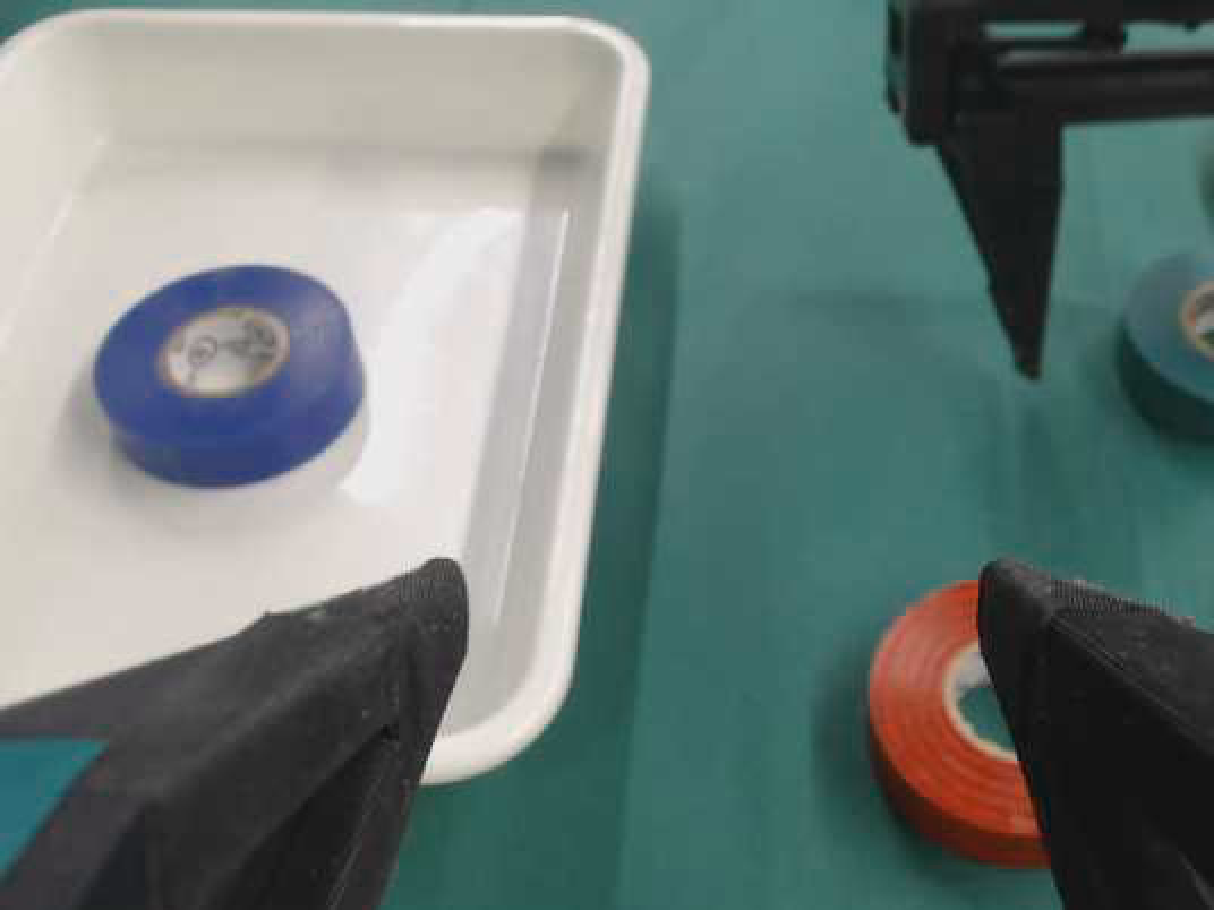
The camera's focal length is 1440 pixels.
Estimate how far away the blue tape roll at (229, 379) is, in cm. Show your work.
Real size ≈ 7.2 cm
Opposite edges: (105, 408), (353, 345)
Size in the image = √((353 - 105)² + (408 - 345)²) = 256 px
Distance = focal length · real size / size in the image = 1440 · 7.2 / 256 = 40.5 cm
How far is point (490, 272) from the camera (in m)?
0.47
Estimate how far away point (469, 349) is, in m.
0.45
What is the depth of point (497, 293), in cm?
47.0
